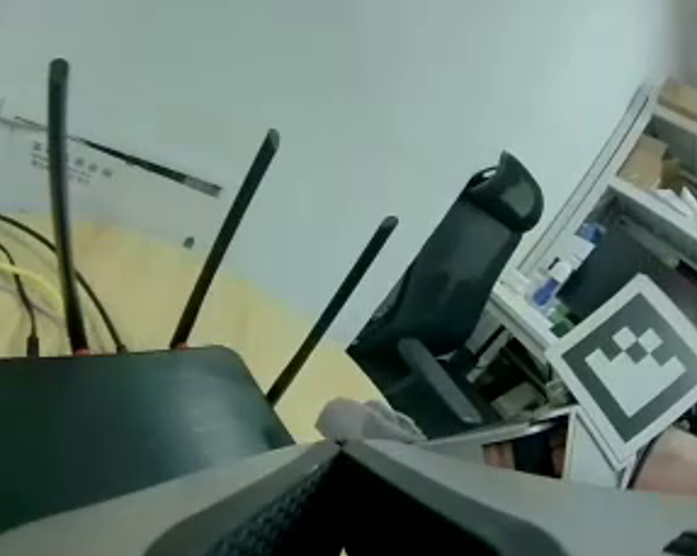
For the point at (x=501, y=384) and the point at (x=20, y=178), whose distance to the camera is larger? point at (x=501, y=384)
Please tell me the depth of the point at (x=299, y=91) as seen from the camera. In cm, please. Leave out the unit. 48.1
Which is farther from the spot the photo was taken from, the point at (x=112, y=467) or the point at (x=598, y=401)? point at (x=112, y=467)
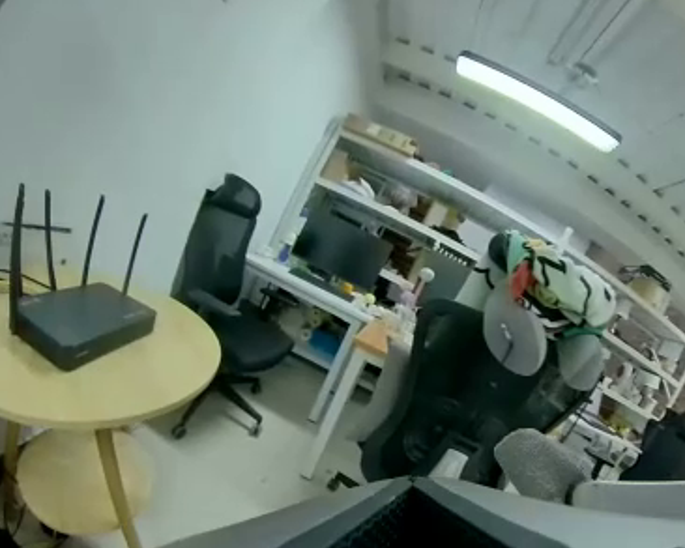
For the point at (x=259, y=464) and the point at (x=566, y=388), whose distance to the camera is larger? point at (x=259, y=464)
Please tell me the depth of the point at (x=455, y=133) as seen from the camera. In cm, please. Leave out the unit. 261.4
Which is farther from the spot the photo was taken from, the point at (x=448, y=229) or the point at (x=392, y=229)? point at (x=392, y=229)
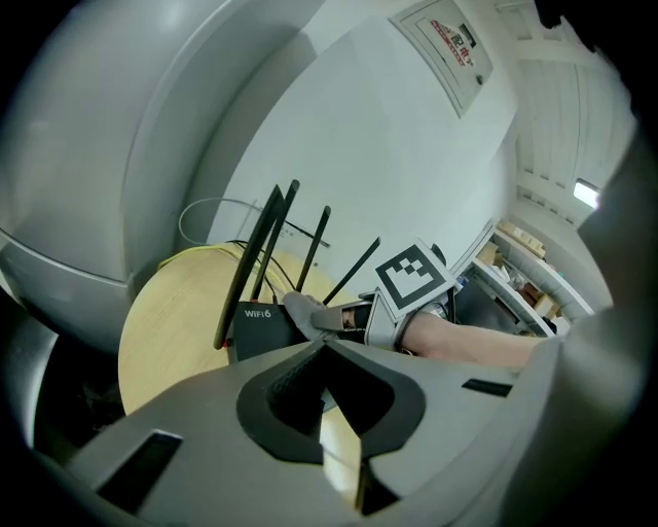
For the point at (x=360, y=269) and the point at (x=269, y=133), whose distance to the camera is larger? point at (x=360, y=269)
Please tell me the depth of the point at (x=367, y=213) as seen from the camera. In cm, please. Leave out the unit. 55.9
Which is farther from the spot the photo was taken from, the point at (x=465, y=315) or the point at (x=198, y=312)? point at (x=465, y=315)
